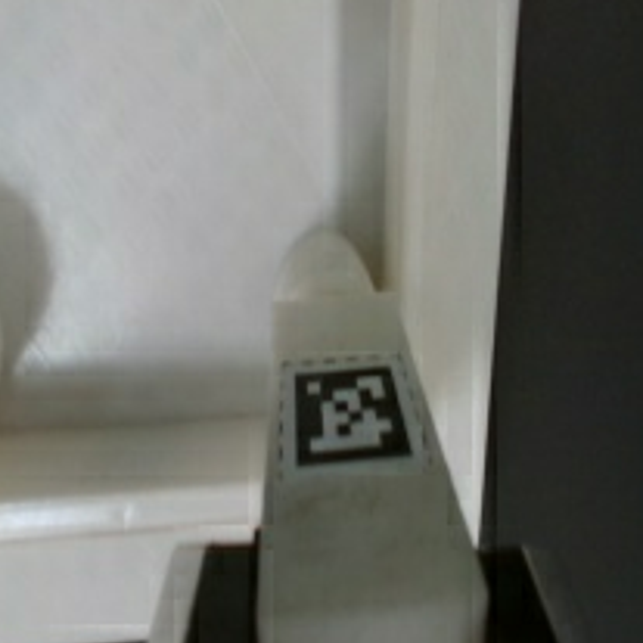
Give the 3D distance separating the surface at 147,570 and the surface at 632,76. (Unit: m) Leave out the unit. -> 0.171
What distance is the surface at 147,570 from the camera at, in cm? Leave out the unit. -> 14.1
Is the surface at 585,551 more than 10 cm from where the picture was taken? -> yes
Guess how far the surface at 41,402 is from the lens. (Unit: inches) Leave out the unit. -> 6.1
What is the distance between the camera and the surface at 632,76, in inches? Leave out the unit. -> 6.1
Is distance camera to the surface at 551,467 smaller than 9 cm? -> no
